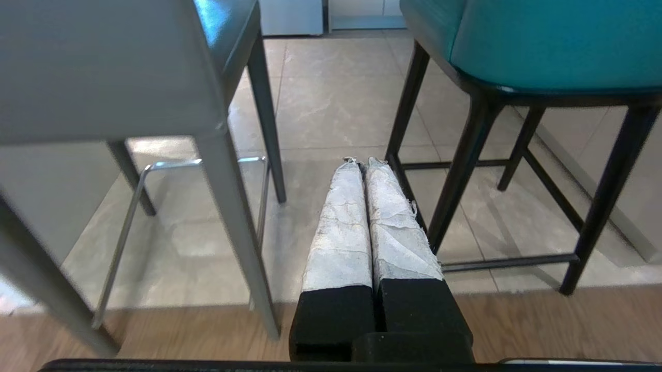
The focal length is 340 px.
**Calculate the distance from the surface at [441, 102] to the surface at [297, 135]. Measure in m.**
0.67

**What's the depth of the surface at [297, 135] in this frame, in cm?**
131

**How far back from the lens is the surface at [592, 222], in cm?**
68

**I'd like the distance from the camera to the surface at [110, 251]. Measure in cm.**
92

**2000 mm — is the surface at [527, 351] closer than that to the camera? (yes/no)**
yes

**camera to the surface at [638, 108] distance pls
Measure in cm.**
53

